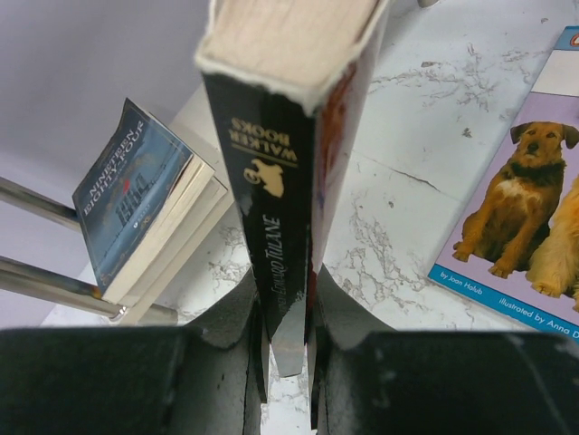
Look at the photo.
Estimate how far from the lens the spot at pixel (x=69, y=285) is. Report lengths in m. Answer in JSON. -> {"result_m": 0.312}
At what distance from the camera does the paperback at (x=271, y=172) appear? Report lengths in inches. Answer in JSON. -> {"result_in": 2.0}
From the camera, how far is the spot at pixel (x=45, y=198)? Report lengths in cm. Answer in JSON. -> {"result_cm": 41.5}
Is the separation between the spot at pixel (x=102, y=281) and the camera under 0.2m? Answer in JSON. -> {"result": false}
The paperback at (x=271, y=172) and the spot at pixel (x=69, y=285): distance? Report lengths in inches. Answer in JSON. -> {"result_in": 13.1}
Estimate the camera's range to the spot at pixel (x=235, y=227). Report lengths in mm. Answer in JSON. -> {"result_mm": 405}
